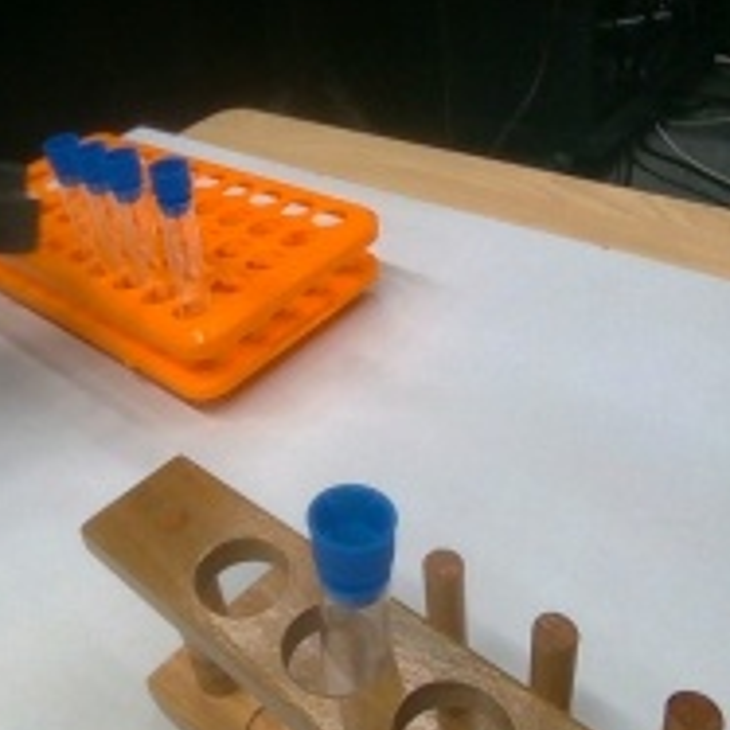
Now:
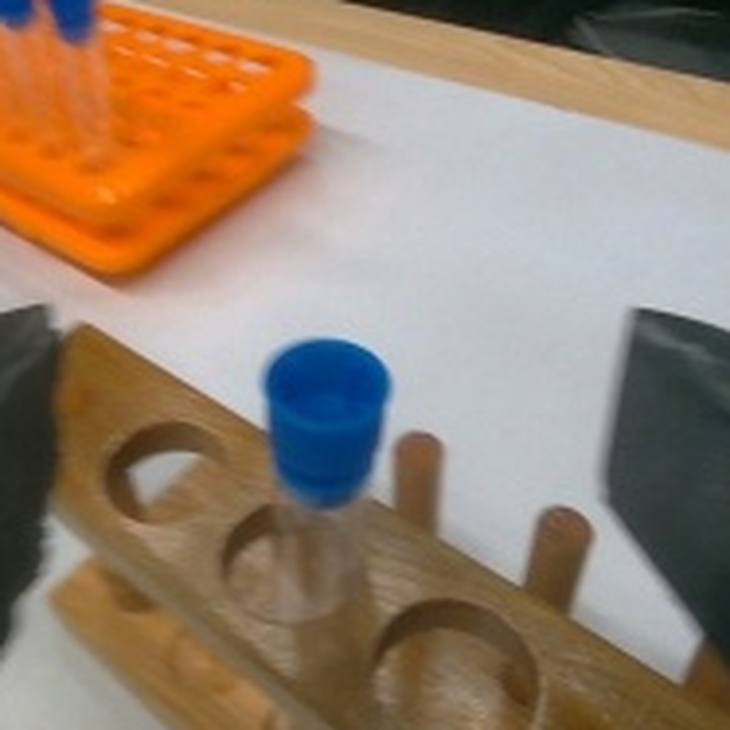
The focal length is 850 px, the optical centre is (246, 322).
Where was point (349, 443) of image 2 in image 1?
[374, 560]
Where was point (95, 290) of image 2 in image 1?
[189, 415]
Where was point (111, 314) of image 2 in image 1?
[202, 439]
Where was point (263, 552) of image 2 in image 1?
[315, 641]
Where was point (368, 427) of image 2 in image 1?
[386, 548]
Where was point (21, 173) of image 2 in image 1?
[127, 315]
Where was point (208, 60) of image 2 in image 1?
[287, 213]
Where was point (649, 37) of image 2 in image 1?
out of view
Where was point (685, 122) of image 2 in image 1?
[725, 256]
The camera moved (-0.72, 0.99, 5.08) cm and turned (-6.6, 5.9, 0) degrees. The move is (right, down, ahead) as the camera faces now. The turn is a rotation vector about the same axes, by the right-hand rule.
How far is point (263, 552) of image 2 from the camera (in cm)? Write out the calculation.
Match in image 1: (315, 641)
Lens distortion: small
With the camera's turn undone = (315, 641) rotated by (6.6, -5.9, 0) degrees = (226, 533)
Disparity in x = 226 - 263 = -37 px
Pixels from centre = 226 - 246 = -20 px
Depth = (focal length · move right - pixels from centre · move ahead) / disparity = (850 · (-0.72) - (-20) · 5.08) / (-37) = (-612 - (-101.6)) / (-37) = -510.4 / (-37) = 13.8 cm
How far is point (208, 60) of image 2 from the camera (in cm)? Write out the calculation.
Match in image 1: (287, 213)
Lens distortion: small
With the camera's turn undone = (287, 213) rotated by (6.6, -5.9, 0) degrees = (199, 111)
Disparity in y = 111 - 60 = 51 px
Pixels from centre = 111 - 322 = -211 px
Depth = (focal length · move down - pixels from centre · move ahead) / disparity = (850 · 0.99 - (-211) · 5.08) / 51 = (841.5 - (-1071.88)) / 51 = 1913.38 / 51 = 37.5 cm
